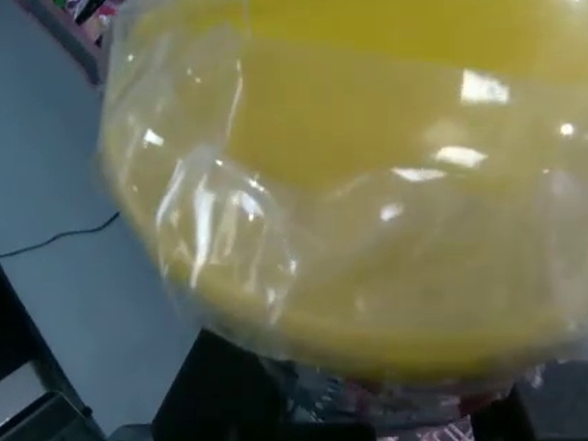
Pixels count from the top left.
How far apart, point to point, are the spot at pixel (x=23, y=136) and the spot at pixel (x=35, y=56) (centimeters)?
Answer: In the real scene, the spot at pixel (x=23, y=136) and the spot at pixel (x=35, y=56) are separated by 50cm, point to point.
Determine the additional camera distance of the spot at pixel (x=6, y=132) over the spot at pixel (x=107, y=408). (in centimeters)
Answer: The additional distance from the camera to the spot at pixel (x=6, y=132), beyond the spot at pixel (x=107, y=408), is 69cm.
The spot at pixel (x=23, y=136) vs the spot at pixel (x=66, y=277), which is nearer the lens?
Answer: Looking at the spot at pixel (x=23, y=136) and the spot at pixel (x=66, y=277), the camera sits closer to the spot at pixel (x=66, y=277).
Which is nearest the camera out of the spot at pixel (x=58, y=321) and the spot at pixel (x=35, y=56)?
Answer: Looking at the spot at pixel (x=58, y=321) and the spot at pixel (x=35, y=56), what sits nearer the lens is the spot at pixel (x=58, y=321).
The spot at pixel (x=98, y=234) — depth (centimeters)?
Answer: The spot at pixel (x=98, y=234) appears at a camera distance of 141cm.
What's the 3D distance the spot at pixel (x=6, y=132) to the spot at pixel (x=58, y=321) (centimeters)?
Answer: The Euclidean distance from the spot at pixel (x=6, y=132) to the spot at pixel (x=58, y=321) measures 92cm.
